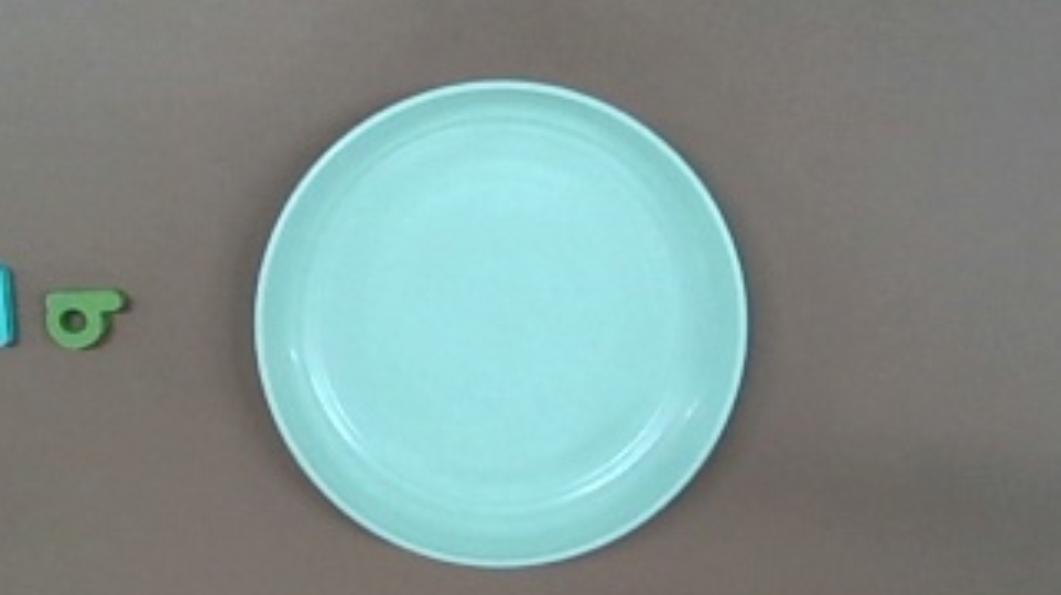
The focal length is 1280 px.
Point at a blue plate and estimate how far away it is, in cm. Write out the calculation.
Position in the image: (504, 312)
Edge pixels: (256, 323), (745, 323)
Size in the image = 745 − 256 = 489 px
Actual size ≈ 19.7 cm
Depth = focal length × actual size ÷ size in the image = 1280 × 19.7 ÷ 489 = 51.6 cm
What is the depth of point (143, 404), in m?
0.554
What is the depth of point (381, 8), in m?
0.518
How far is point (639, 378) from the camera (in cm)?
53.8
